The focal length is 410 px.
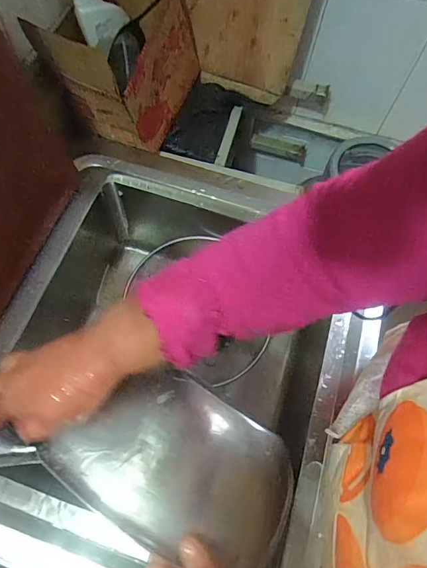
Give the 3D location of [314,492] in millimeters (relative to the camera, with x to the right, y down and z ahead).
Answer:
(122, 252, 505)

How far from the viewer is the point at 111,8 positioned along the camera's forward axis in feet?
2.04

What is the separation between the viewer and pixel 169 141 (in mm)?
730

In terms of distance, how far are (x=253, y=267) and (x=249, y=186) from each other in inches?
14.87

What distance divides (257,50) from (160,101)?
191mm

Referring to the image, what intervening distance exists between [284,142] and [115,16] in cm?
50.6

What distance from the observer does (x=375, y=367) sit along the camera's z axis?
1.316 feet

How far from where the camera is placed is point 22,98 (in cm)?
56.9

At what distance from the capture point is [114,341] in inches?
13.42

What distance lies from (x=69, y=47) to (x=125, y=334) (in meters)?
0.40

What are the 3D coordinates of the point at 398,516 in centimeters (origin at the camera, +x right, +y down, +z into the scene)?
(9.0, 11.3, 20.6)

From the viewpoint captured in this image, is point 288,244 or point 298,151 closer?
point 288,244

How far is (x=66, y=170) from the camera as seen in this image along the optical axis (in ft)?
2.07

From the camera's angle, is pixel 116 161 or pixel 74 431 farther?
pixel 116 161

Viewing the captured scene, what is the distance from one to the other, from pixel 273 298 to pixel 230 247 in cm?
5.4

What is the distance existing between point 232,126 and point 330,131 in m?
0.30

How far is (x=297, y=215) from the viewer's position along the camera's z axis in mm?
318

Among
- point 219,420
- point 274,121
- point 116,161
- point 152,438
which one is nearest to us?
point 152,438

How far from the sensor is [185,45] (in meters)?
0.69

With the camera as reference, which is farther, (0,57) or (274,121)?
(274,121)

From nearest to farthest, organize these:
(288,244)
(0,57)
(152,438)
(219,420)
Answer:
(288,244) < (152,438) < (219,420) < (0,57)

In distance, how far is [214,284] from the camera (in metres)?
0.33

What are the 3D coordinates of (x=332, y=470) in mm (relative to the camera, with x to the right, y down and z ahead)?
(100, 156, 351)
